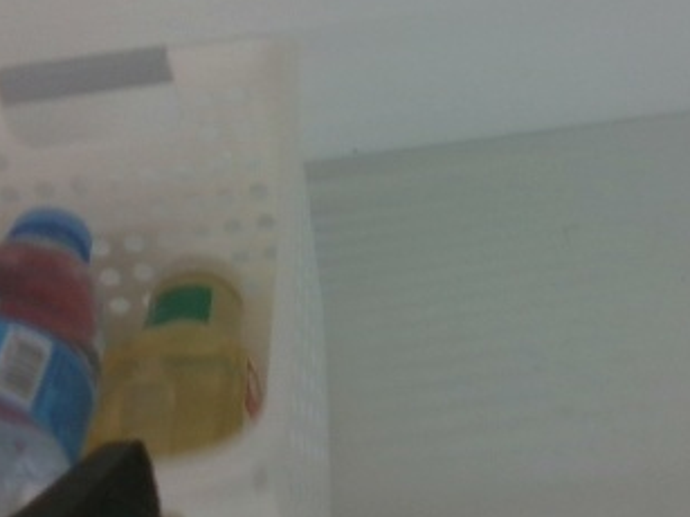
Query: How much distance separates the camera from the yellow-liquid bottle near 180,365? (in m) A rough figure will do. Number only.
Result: 0.40
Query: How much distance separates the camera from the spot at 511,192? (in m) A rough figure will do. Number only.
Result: 0.58
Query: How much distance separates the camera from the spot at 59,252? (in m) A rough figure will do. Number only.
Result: 0.42
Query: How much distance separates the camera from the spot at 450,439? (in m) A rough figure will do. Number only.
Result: 0.42
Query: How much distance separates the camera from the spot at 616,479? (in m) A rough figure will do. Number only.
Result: 0.38
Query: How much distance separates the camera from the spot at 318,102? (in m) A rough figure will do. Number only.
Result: 0.64
